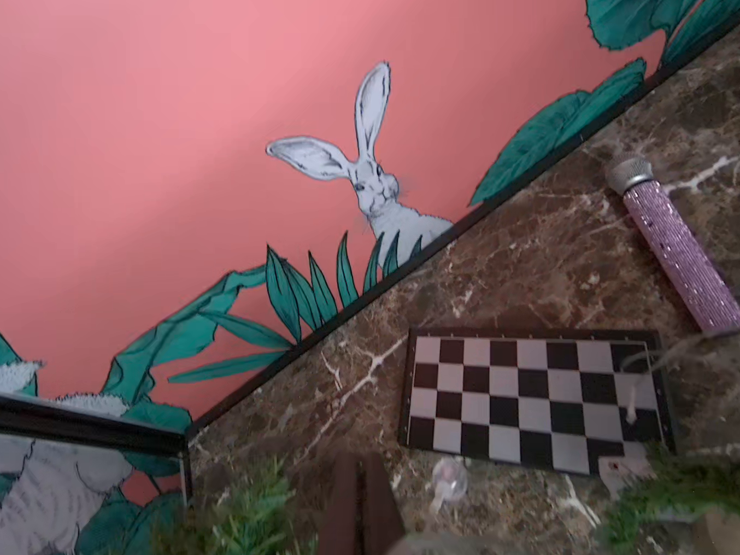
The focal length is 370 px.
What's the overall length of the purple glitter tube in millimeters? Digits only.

222

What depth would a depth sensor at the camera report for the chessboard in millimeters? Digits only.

426

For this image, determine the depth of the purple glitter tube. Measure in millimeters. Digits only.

375

